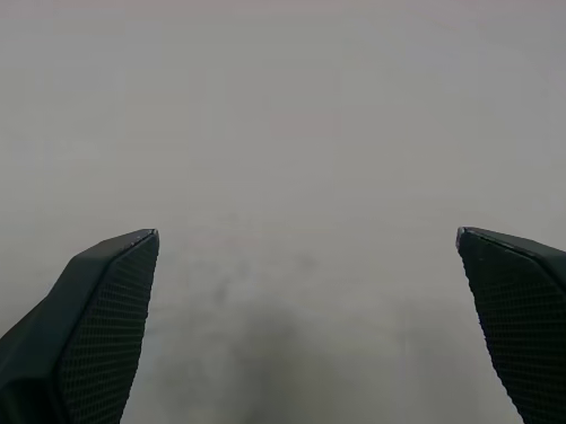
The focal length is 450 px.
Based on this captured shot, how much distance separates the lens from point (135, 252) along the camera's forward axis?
85 mm

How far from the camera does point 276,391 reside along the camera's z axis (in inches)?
5.21

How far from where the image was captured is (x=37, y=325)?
0.062 m

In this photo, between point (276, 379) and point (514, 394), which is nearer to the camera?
point (514, 394)

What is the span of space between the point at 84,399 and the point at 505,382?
2.93 inches

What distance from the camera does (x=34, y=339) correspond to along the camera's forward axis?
2.34 inches

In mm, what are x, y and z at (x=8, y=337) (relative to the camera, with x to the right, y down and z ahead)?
(-39, 18, 62)

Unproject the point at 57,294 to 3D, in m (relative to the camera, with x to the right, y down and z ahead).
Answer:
(-0.035, 0.013, 0.067)

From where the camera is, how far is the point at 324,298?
0.158m

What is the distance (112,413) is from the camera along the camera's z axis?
0.073 metres

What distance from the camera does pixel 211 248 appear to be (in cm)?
17.6

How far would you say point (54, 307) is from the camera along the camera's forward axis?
0.065 meters

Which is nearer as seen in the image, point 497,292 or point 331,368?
point 497,292

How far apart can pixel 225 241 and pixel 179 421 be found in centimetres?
7.2

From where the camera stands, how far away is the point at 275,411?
12.8 centimetres

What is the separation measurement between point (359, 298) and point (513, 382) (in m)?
0.074

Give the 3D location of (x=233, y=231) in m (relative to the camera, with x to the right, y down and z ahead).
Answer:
(-0.020, 0.008, 0.183)

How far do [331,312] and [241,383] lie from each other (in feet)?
0.127

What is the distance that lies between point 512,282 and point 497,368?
0.059 feet

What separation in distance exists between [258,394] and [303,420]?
15 millimetres

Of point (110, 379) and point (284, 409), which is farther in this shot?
point (284, 409)
